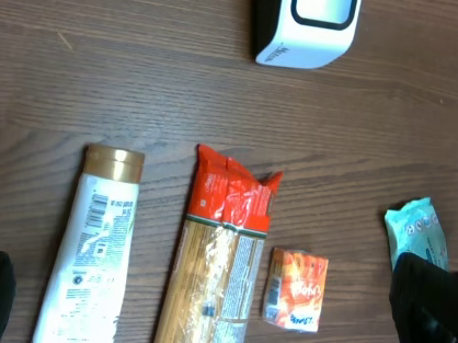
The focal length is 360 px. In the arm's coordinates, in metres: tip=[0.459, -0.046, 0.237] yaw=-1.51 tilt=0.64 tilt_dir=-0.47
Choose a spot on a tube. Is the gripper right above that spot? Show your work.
Tube: at (80, 310)
Spot straight below the gripper: (106, 207)
Offset right in the image ≈ -0.017 m
Offset up in the image ≈ -0.083 m
Image right, in the arm's axes = (cos(yaw), sin(yaw)) = (cos(-1.51), sin(-1.51)) = (0.061, -0.998)
Image up, in the arm's axes = (-sin(yaw), cos(yaw)) = (0.998, 0.061)
Move = offset right · image right + offset up · image up = -0.017 · (0.061, -0.998) + (-0.083) · (0.998, 0.061) = (-0.084, 0.012) m
Target = tip + move = (0.459, -0.046) + (-0.084, 0.012) = (0.375, -0.034) m
Length of the move = √((-0.084)² + 0.012²) = 0.085 m
Lined up (within 0.02 m)? 0.085 ≥ 0.02, so no
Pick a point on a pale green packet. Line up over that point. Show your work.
Pale green packet: at (416, 235)
Spot straight below the gripper: (106, 207)
Offset right in the image ≈ 0.383 m
Offset up in the image ≈ -0.044 m
Image right, in the arm's axes = (cos(yaw), sin(yaw)) = (cos(-1.51), sin(-1.51)) = (0.061, -0.998)
Image up, in the arm's axes = (-sin(yaw), cos(yaw)) = (0.998, 0.061)
Move = offset right · image right + offset up · image up = 0.383 · (0.061, -0.998) + (-0.044) · (0.998, 0.061) = (-0.021, -0.385) m
Target = tip + move = (0.459, -0.046) + (-0.021, -0.385) = (0.438, -0.431) m
Length of the move = √((-0.021)² + (-0.385)²) = 0.386 m
Lined up before the move (within 0.02 m)? 0.386 ≥ 0.02, so no
